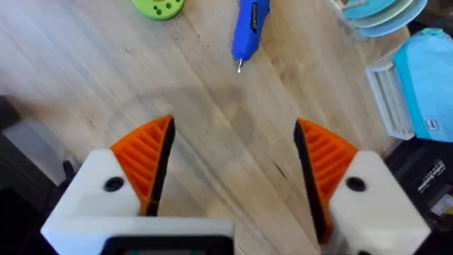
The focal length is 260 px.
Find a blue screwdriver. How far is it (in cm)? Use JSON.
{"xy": [248, 29], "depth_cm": 44.5}
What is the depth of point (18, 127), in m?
0.421
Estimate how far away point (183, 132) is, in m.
0.492
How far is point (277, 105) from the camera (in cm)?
53.3
